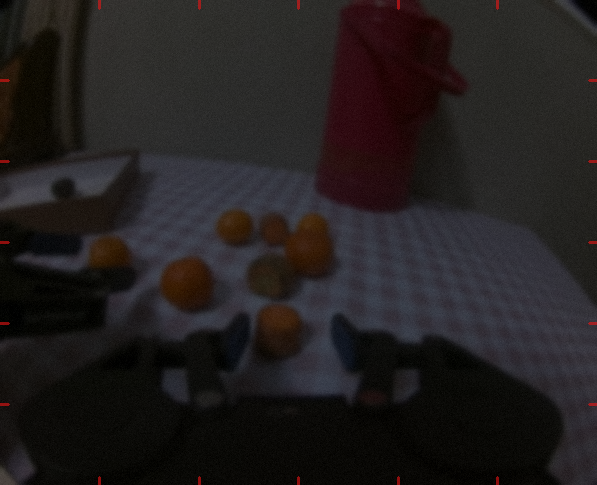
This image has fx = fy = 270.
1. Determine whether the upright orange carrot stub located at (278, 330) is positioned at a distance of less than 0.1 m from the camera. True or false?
False
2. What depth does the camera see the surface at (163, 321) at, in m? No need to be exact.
~0.18 m
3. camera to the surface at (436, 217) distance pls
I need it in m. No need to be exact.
~0.40 m
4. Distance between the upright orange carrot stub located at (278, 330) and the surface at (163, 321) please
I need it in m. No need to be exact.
~0.08 m
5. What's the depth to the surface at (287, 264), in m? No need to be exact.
~0.21 m
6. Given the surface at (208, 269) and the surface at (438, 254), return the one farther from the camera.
The surface at (438, 254)
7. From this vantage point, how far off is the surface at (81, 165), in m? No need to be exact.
~0.37 m
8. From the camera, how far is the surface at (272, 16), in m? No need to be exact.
~0.38 m
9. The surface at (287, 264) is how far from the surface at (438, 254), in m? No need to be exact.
~0.20 m
